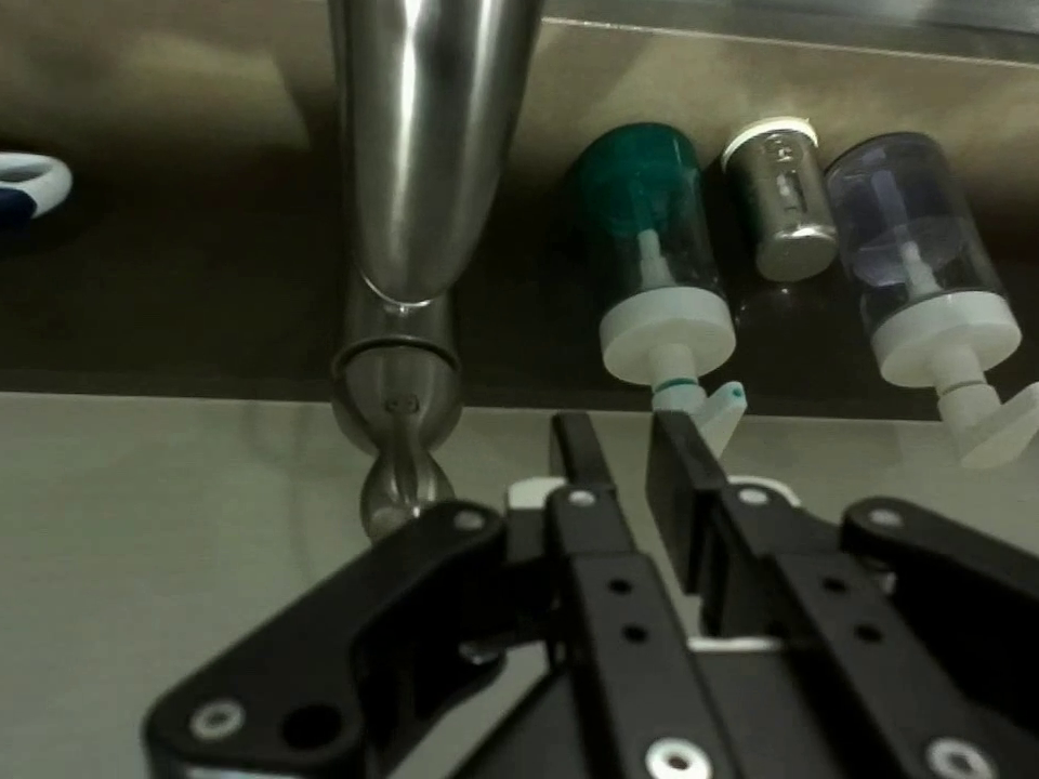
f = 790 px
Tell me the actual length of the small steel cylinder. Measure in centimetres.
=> Probably 8.1 cm.
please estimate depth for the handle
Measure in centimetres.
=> Roughly 26.8 cm from the viewpoint.
